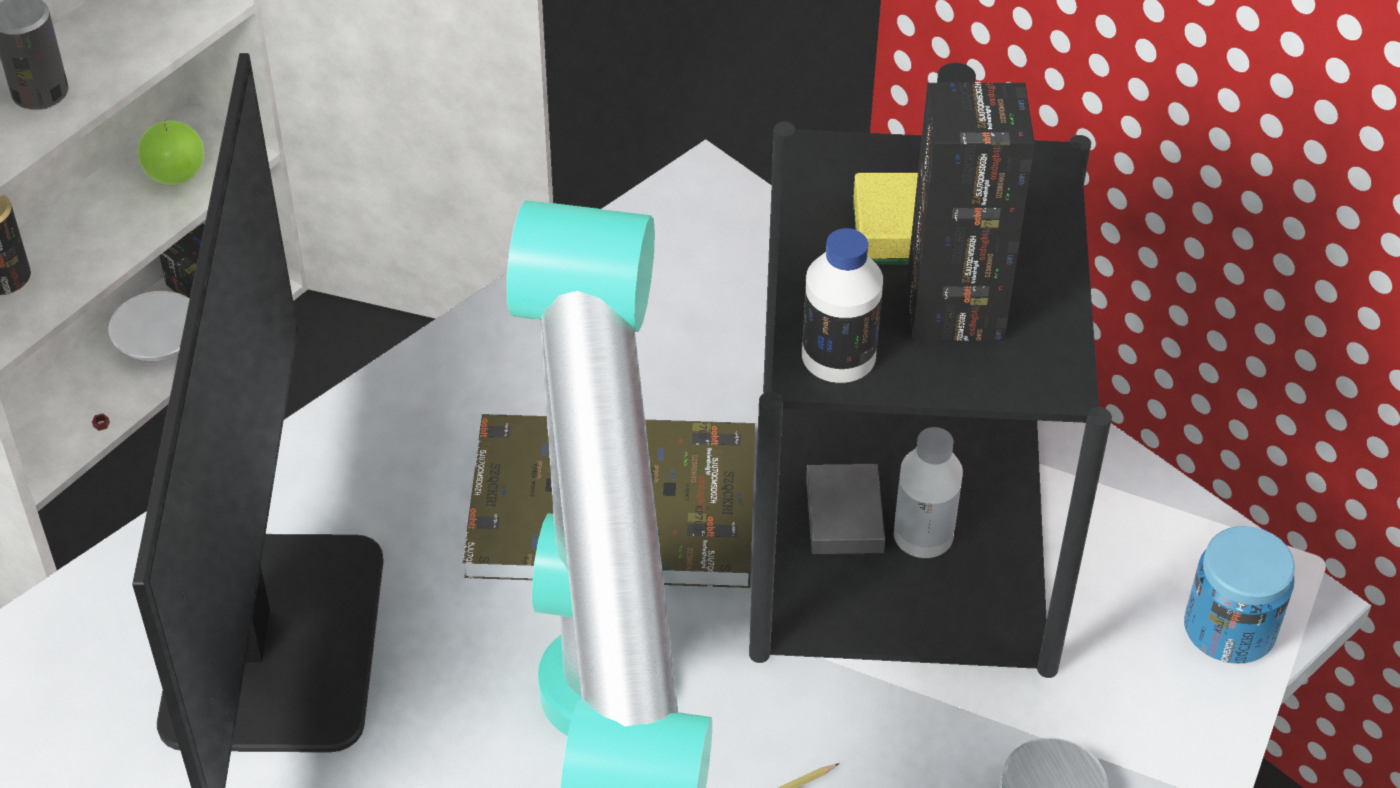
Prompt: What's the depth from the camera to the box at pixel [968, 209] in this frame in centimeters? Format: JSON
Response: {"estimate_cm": 169}

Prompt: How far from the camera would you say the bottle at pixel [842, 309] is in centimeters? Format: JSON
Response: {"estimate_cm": 171}

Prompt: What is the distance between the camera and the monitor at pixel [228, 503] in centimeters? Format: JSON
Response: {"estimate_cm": 178}

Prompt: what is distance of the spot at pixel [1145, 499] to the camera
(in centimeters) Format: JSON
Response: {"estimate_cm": 212}

